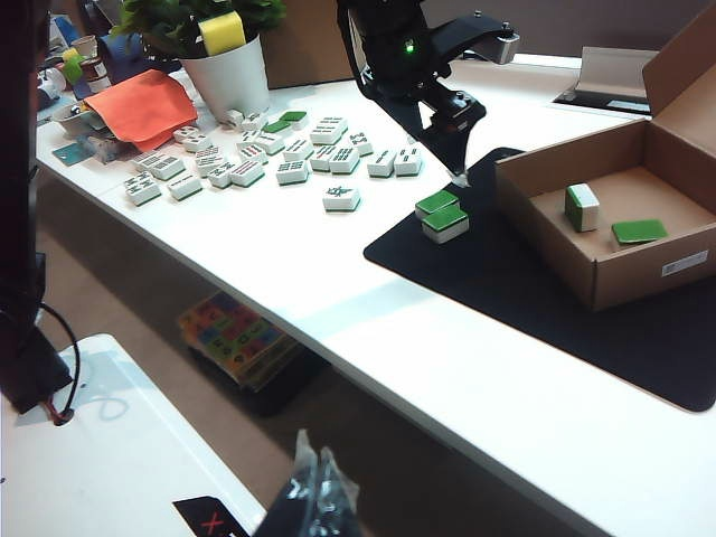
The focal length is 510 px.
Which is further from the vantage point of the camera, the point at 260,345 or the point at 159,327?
the point at 159,327

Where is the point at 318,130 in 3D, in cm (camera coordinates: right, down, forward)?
(-7.8, -23.0, 85.6)

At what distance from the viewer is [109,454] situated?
458 mm

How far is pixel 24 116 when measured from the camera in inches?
14.89

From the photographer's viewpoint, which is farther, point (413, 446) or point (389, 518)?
point (413, 446)

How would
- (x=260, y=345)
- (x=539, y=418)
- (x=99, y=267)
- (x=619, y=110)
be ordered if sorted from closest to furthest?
(x=539, y=418), (x=619, y=110), (x=260, y=345), (x=99, y=267)

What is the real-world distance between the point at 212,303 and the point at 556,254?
1194 millimetres

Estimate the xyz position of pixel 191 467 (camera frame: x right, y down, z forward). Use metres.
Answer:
(-0.145, 0.169, 0.431)

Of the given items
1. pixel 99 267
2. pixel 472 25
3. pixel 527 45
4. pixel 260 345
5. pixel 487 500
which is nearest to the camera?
pixel 472 25

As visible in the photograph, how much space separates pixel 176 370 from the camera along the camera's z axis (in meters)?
1.575

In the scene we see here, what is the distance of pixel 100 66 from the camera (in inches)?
45.46

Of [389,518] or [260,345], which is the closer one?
[389,518]

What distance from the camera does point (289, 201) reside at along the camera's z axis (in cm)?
73.2

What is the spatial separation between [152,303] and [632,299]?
1.729 metres

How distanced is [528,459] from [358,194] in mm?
412

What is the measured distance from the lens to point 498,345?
454 mm

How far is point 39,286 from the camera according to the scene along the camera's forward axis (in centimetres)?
45.8

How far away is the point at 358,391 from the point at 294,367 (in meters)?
0.184

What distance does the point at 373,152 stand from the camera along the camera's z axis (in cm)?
79.6

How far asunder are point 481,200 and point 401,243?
12.1 cm

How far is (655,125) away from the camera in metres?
0.576

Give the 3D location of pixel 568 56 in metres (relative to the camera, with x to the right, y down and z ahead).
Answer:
(0.353, -0.363, 0.883)

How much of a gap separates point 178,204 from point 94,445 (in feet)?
1.377
